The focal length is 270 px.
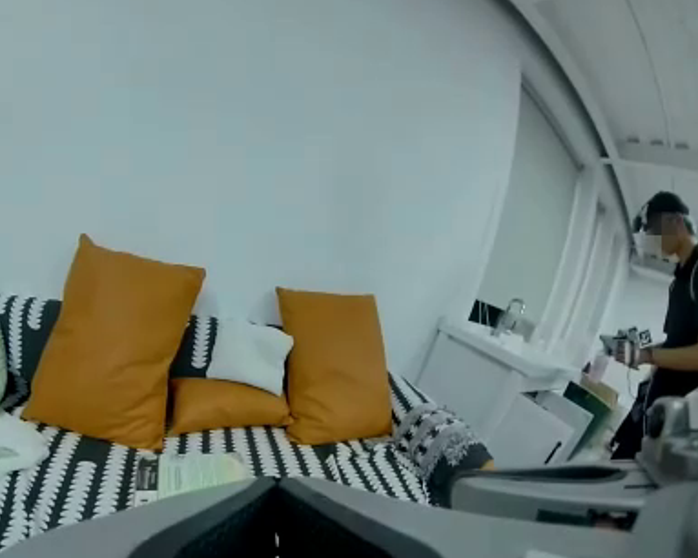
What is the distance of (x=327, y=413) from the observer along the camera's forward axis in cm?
76.6

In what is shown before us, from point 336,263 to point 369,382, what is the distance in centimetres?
44.2

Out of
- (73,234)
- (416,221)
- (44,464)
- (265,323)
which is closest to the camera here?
(44,464)

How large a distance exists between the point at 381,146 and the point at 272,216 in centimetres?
50.8

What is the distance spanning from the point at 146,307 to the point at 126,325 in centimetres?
6.8

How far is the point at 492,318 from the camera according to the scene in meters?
1.81

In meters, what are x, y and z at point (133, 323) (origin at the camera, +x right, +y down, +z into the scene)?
(-0.503, 0.086, 0.516)

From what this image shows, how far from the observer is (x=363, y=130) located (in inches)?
39.82

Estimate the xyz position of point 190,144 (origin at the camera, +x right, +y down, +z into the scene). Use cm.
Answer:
(-43.9, -42.1, 71.3)

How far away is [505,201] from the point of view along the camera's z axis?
175.4cm

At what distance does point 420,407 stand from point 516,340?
3.725ft

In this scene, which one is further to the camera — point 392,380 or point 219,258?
point 392,380

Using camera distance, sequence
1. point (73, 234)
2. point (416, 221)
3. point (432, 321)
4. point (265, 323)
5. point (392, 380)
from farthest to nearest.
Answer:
point (432, 321) → point (416, 221) → point (392, 380) → point (265, 323) → point (73, 234)

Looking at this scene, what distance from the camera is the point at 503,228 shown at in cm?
179.0

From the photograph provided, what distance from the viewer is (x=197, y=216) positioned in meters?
0.76

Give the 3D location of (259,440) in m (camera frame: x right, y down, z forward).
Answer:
(-0.244, 0.464, 0.669)

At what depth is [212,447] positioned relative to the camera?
22.17 inches

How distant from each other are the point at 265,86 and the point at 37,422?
3.877 feet

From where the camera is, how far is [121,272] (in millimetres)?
539

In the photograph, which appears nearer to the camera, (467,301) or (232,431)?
(232,431)

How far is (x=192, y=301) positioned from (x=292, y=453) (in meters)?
0.52

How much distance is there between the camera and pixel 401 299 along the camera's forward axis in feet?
4.10

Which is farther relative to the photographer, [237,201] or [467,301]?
[467,301]
